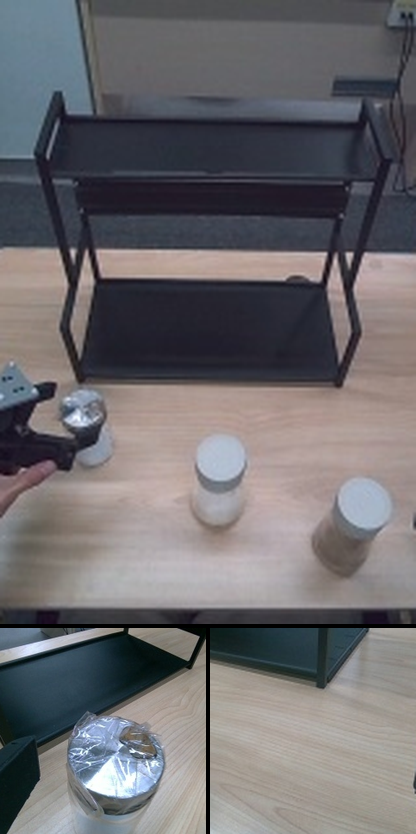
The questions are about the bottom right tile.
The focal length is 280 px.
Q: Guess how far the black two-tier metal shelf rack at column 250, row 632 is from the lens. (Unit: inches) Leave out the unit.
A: 19.2
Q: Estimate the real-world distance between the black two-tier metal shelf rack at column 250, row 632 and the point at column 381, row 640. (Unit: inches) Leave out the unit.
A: 9.2
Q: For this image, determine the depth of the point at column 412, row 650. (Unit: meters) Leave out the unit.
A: 0.484
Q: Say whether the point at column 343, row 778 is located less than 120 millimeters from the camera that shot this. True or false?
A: false
